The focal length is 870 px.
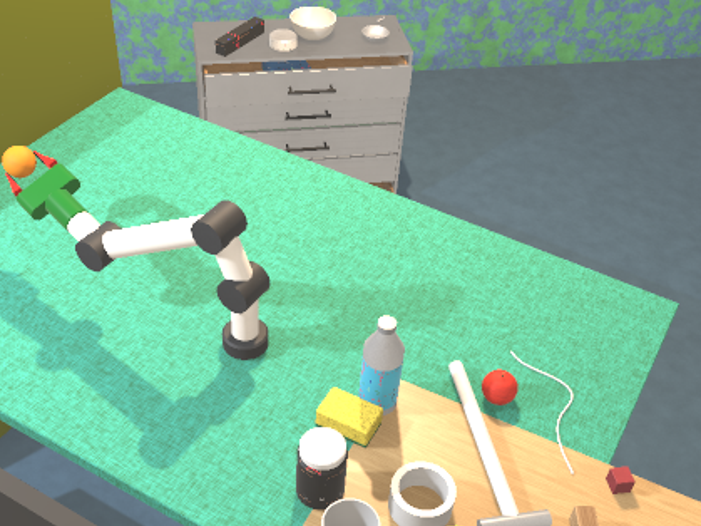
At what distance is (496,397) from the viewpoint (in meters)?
1.470

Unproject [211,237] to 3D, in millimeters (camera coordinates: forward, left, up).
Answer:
(1392, 220, 41)

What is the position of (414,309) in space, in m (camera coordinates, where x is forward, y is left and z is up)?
(1.667, -0.121, -0.088)

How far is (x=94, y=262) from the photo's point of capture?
4.966 feet

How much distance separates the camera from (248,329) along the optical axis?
4.969 feet

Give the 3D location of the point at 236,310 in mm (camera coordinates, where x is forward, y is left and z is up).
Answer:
(1468, 191, -80)

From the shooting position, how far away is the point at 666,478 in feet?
7.575

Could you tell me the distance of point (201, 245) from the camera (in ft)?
4.654

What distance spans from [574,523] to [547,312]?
48.1 cm

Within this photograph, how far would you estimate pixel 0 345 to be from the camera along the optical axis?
1.535 m

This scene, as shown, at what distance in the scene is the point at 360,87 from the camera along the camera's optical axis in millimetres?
2689

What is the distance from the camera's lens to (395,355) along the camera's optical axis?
1.382 m

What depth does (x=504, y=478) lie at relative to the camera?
1360mm

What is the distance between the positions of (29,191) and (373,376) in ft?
2.346
